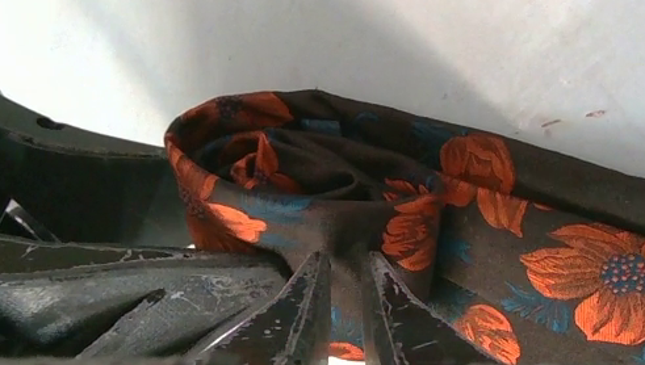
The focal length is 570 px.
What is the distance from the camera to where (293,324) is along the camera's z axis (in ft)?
0.321

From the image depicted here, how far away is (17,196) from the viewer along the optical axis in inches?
7.71

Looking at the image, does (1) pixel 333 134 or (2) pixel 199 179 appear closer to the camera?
(2) pixel 199 179

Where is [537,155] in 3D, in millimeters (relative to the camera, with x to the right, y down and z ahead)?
(55, -7, 142)

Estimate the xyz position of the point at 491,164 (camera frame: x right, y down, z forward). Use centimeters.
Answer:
(4.5, -0.5, 15.0)

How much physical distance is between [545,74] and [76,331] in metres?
0.138

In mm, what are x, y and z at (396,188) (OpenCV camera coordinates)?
(21, 2, 159)

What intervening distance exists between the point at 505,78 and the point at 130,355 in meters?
0.124

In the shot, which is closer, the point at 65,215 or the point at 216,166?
the point at 216,166

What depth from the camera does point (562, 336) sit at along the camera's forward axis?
0.142 m

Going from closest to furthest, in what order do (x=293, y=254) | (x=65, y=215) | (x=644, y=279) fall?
1. (x=644, y=279)
2. (x=293, y=254)
3. (x=65, y=215)

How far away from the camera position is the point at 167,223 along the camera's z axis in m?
0.203

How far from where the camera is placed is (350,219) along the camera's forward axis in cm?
14.1

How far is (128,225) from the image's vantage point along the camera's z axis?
20.3 centimetres

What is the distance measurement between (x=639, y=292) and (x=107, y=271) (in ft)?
0.429

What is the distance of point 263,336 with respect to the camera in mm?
89

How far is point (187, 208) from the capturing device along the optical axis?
0.538ft

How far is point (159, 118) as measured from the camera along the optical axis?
0.265m

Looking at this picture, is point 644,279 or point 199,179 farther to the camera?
point 199,179

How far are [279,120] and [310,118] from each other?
0.010 meters

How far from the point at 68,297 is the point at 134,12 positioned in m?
0.148

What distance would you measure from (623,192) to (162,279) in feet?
0.384

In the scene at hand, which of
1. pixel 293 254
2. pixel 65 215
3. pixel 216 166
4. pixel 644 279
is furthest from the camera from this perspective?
pixel 65 215
